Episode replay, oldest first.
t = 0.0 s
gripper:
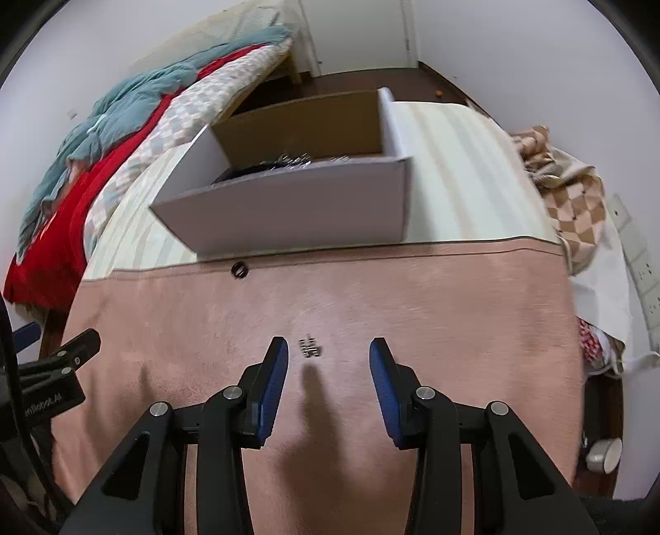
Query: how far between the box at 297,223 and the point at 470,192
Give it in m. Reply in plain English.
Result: Measured point to point, the box at 297,223 and the point at 470,192 are 0.150 metres apart.
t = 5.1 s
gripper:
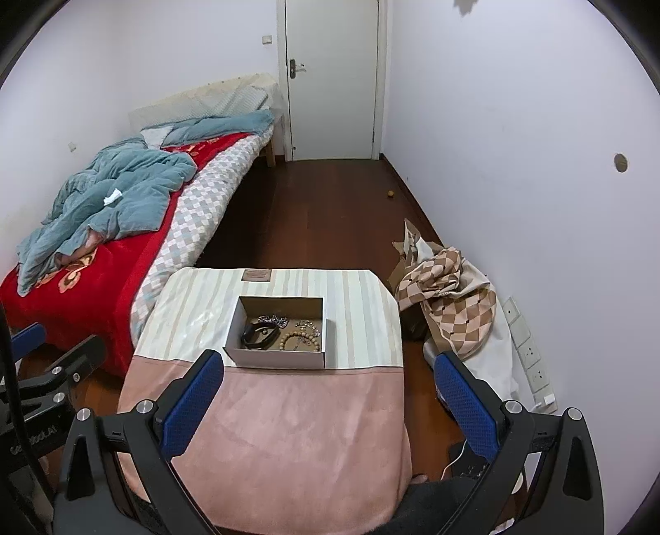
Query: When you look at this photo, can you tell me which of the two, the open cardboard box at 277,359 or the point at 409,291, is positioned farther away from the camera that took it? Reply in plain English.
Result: When the open cardboard box at 277,359 and the point at 409,291 are compared by camera distance, the farther is the point at 409,291.
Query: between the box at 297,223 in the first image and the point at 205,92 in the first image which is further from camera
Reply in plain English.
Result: Comparing the point at 205,92 in the first image and the box at 297,223 in the first image, the more distant object is the point at 205,92 in the first image.
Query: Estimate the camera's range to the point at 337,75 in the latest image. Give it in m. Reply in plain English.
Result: The depth at the point at 337,75 in the latest image is 1.689 metres.
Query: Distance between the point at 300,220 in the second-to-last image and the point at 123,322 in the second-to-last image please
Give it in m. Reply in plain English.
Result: Taking depth into account, the point at 300,220 in the second-to-last image and the point at 123,322 in the second-to-last image are 0.208 metres apart.
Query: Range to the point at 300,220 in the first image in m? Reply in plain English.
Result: From where the picture was taken, the point at 300,220 in the first image is about 0.161 metres away.
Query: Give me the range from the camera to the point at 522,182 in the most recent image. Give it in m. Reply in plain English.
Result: In camera coordinates, the point at 522,182 in the most recent image has a depth of 0.620 metres.
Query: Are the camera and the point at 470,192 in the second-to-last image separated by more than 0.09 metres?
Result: Yes.
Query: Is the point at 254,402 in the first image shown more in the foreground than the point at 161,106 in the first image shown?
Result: Yes.
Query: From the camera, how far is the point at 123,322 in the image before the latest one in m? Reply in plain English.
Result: The range from the camera to the point at 123,322 in the image before the latest one is 0.193 metres.
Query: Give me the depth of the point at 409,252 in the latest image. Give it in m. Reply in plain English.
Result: The depth at the point at 409,252 in the latest image is 1.033 metres.
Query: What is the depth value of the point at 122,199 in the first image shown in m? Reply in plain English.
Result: The range from the camera to the point at 122,199 in the first image shown is 0.329 metres.
